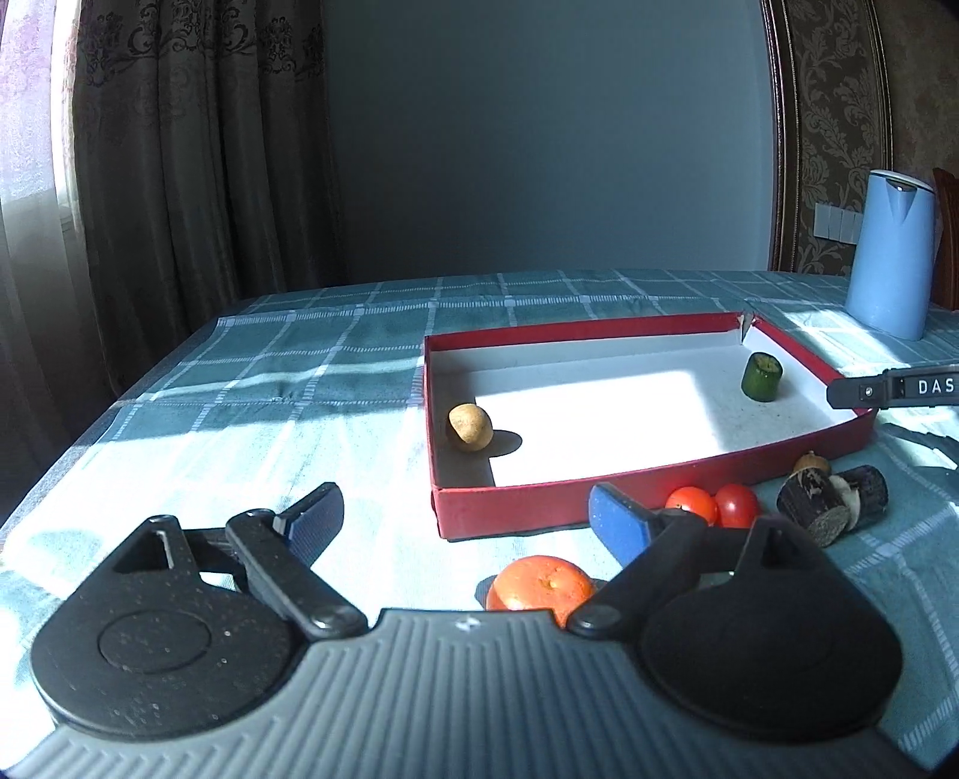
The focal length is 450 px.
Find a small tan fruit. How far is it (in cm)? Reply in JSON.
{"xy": [467, 425], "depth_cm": 26.1}
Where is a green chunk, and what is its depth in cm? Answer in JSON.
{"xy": [764, 371], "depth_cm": 29.2}
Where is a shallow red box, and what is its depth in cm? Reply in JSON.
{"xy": [641, 404], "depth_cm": 31.2}
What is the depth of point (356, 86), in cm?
107.5
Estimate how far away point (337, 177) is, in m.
1.202
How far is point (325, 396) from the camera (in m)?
0.351
